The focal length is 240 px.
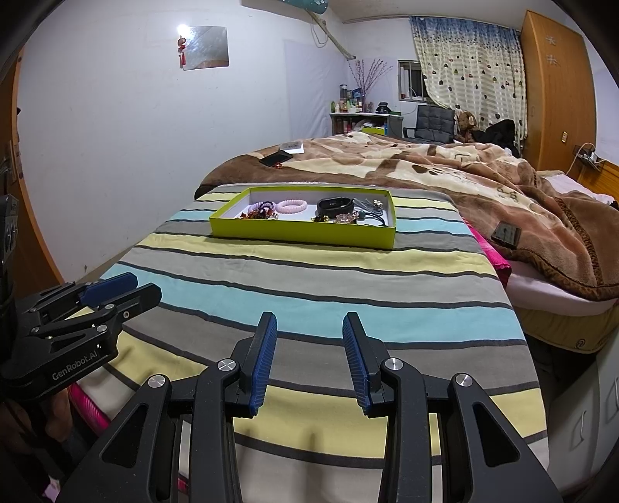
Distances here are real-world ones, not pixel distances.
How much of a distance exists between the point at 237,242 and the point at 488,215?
2.237ft

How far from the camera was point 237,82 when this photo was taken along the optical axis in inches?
56.28

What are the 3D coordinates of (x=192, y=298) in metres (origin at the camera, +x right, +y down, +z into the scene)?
(-0.134, 0.044, 0.250)

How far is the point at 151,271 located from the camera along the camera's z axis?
0.298 metres

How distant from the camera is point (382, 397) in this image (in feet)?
0.218

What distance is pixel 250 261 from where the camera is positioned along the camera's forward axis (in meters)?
0.301

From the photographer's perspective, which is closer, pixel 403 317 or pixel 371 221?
pixel 403 317

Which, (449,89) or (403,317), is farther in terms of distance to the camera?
(449,89)

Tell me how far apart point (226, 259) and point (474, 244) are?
0.364 metres

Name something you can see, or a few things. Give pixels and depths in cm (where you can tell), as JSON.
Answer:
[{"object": "pink coil bracelet", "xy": [292, 206]}, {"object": "lime-green tray", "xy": [302, 234], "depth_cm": 32.5}, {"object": "black band", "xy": [334, 205]}]

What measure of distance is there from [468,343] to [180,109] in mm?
1818

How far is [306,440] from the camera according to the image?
0.124m

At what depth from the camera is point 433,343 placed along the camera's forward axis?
17.9 centimetres

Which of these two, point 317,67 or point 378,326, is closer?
point 378,326

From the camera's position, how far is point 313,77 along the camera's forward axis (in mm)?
1981

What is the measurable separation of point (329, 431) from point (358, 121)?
9.530 ft

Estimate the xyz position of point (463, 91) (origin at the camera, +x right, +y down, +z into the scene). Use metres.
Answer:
(1.642, -1.776, 1.623)

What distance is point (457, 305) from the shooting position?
21.1cm
